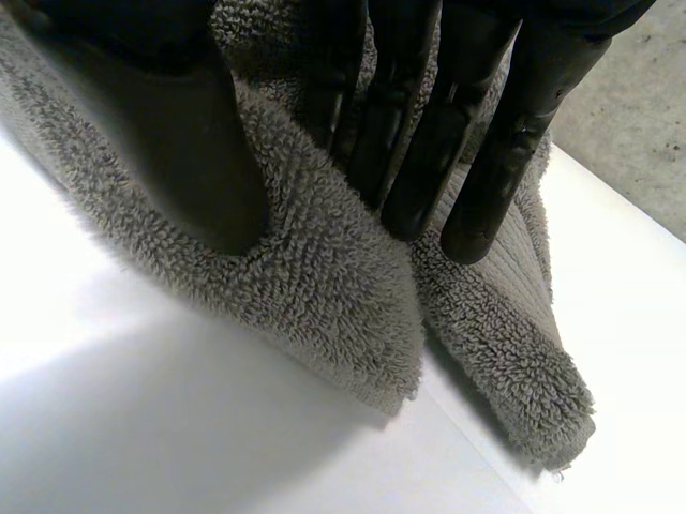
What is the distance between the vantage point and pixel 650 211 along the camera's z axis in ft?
1.75

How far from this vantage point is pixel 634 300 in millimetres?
331

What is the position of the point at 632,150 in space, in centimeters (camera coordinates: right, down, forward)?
(37.5, -13.2, 53.3)

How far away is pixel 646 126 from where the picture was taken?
1.703 feet

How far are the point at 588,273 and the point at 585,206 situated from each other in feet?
0.45

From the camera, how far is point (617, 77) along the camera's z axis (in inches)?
20.71

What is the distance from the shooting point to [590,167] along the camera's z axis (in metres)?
0.57

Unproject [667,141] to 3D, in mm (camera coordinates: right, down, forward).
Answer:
(400, -136, 509)

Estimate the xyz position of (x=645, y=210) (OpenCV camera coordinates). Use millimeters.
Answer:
(394, -55, 537)

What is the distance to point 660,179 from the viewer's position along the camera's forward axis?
20.52 inches

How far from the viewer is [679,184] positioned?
0.51 meters

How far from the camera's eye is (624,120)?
0.53m

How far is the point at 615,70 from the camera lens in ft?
1.73
